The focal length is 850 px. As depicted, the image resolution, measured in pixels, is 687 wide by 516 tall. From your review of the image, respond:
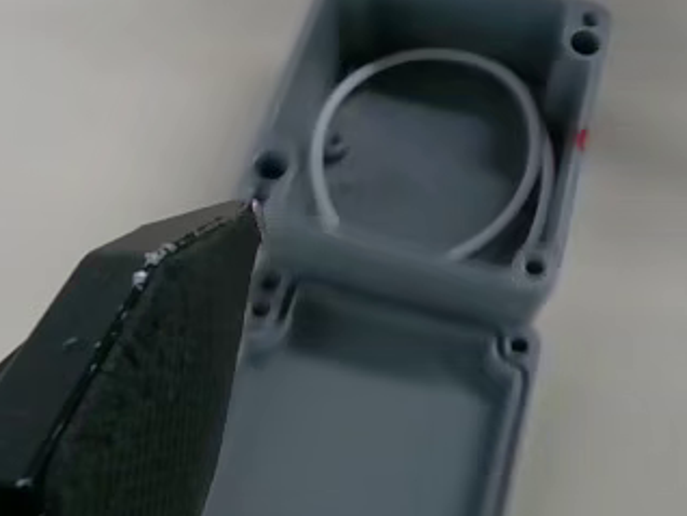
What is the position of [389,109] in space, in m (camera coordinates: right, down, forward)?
(0.013, -0.041, 0.234)

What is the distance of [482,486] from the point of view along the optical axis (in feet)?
0.648

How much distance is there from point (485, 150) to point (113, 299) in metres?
0.168

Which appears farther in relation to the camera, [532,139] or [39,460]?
[532,139]

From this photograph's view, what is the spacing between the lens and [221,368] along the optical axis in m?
0.092

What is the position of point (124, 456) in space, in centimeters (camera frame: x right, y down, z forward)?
(-1.6, 1.5, 7.0)

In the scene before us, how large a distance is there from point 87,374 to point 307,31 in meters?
0.158

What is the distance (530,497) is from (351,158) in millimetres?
97

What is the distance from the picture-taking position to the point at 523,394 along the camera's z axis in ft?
0.656

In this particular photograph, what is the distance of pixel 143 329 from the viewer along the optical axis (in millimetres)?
72

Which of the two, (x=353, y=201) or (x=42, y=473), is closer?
(x=42, y=473)

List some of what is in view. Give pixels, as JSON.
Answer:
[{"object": "thin white ring", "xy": [437, 154]}]

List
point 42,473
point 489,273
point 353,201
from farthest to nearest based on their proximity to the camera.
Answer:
point 353,201 → point 489,273 → point 42,473

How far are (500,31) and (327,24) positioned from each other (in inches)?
1.81

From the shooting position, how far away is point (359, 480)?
200 millimetres

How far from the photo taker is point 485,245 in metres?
0.214

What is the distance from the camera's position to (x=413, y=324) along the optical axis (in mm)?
212

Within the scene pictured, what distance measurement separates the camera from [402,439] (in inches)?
7.99
